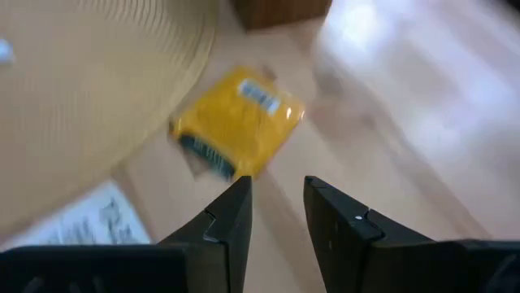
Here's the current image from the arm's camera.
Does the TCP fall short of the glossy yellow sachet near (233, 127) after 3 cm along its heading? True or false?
true

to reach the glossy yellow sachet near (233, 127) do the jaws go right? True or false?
false

